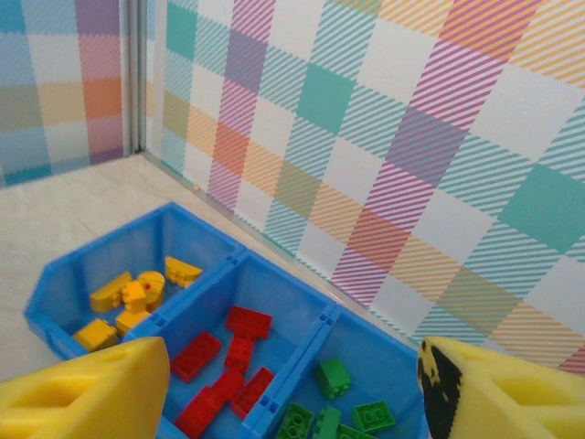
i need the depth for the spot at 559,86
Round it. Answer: 40 centimetres.
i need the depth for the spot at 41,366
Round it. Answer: 44 centimetres.
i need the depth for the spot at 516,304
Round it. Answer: 51 centimetres.
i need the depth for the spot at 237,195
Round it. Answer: 77 centimetres.
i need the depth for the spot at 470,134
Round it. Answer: 47 centimetres.
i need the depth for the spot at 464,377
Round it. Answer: 7 centimetres.
